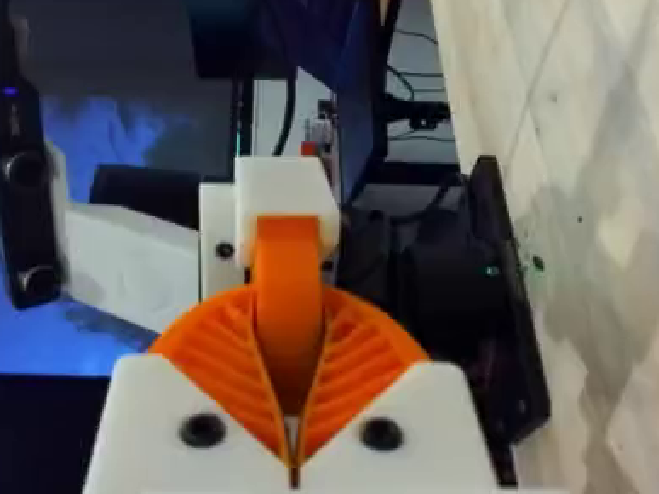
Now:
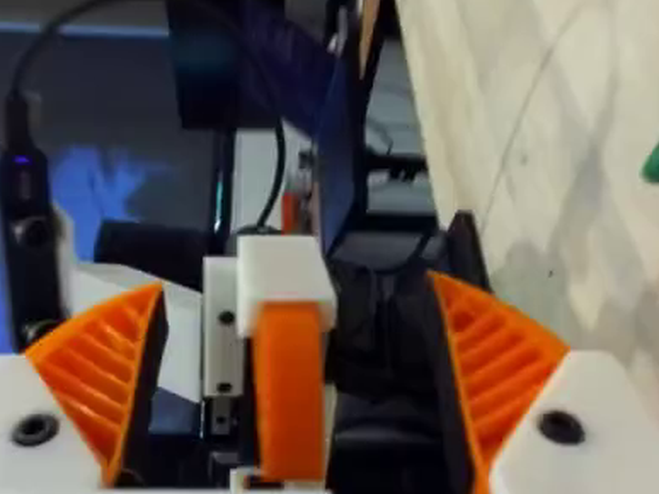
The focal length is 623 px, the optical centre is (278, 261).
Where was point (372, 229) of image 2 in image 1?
[392, 181]
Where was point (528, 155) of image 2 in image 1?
[558, 91]
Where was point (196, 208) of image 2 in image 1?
[215, 159]
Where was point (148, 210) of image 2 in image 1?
[167, 162]
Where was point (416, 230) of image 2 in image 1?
[436, 182]
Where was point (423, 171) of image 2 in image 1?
[446, 117]
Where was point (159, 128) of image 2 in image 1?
[175, 78]
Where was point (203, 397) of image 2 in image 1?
hidden
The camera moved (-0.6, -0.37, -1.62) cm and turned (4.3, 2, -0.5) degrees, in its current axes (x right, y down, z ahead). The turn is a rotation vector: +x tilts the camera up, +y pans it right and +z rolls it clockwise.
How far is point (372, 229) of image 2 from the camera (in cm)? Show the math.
Same point in image 1: (392, 181)
Lens distortion: small
Without the rotation = (392, 181) rotated by (-4.3, -2, 0.5) degrees = (369, 229)
Parallax in x = 369 - 372 = -3 px, too small to triangulate
Estimated depth: about 238.3 cm
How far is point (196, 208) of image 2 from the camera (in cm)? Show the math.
Same point in image 1: (215, 159)
Lens distortion: small
Without the rotation = (215, 159) rotated by (-4.3, -2, 0.5) degrees = (194, 206)
Parallax in x = 194 - 196 = -2 px, too small to triangulate
Estimated depth: about 262.0 cm
